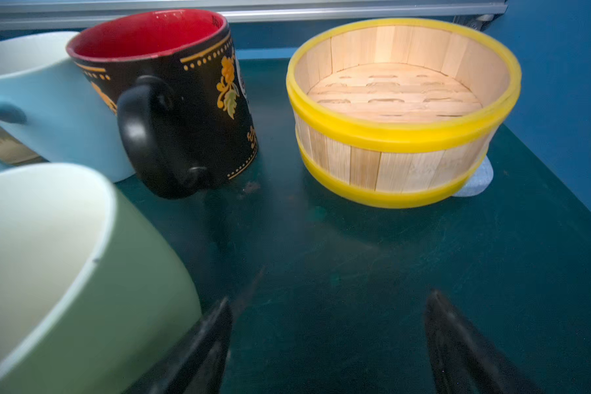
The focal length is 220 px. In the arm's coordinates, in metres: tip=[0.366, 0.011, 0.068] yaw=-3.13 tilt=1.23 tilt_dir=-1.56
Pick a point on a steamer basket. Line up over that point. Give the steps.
Steamer basket: at (404, 91)
Going straight down, the gripper lands at: (317, 339)
Offset right in the image ≈ 0.081 m
Offset up in the image ≈ 0.177 m
Image right, in the arm's axes = (cos(yaw), sin(yaw)) = (cos(-3.13), sin(-3.13)) = (-1.000, -0.012)
Image up, in the arm's axes = (-sin(yaw), cos(yaw)) = (0.012, -1.000)
Move = offset right × image right + offset up × image up = 0.081 × (-1.000, -0.012) + 0.177 × (0.012, -1.000) = (-0.079, -0.178) m
Goal = tip + move = (0.366, 0.011) + (-0.079, -0.178) = (0.287, -0.167) m
Distance to move = √((-0.079)² + (-0.178)²) = 0.195 m
Lined up before moving (within 0.02 m)? 0.195 ≥ 0.02, so no
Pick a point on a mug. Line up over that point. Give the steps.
Mug: at (158, 63)
Going straight down, the gripper lands at: (317, 339)
Offset right in the image ≈ -0.099 m
Offset up in the image ≈ 0.113 m
Image right, in the arm's axes = (cos(yaw), sin(yaw)) = (cos(-3.13), sin(-3.13)) = (-1.000, -0.012)
Image up, in the arm's axes = (-sin(yaw), cos(yaw)) = (0.012, -1.000)
Move = offset right × image right + offset up × image up = -0.099 × (-1.000, -0.012) + 0.113 × (0.012, -1.000) = (0.100, -0.112) m
Goal = tip + move = (0.366, 0.011) + (0.100, -0.112) = (0.466, -0.101) m
Distance to move = √(0.100² + (-0.112)²) = 0.150 m
Lined up before moving (within 0.02 m)? 0.150 ≥ 0.02, so no
